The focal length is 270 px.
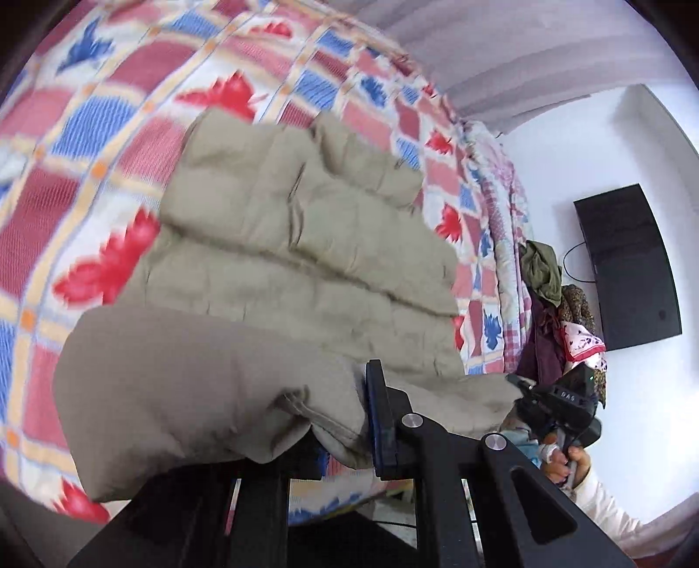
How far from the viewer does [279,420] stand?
0.247 ft

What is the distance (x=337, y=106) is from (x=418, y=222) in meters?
0.30

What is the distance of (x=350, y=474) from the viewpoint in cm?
29.4

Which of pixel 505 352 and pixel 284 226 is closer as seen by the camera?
pixel 284 226

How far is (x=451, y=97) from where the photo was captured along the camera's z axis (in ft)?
3.12

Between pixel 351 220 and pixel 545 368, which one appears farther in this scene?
pixel 545 368

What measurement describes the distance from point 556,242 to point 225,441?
4.859 feet

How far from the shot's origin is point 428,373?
434mm

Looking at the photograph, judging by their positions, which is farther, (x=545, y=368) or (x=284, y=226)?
(x=545, y=368)

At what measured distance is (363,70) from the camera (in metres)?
0.51

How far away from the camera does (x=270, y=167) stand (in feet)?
0.94

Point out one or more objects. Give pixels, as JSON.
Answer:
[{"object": "bed", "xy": [109, 144]}]

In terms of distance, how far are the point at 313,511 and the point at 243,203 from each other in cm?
36.7

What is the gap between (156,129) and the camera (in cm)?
21.0

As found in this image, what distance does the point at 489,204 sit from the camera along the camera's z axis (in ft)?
3.00

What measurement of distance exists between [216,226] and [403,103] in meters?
0.69

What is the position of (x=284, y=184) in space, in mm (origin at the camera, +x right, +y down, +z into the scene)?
(-81, -139, 300)

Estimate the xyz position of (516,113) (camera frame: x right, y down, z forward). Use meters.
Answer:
(0.817, -0.917, 0.916)
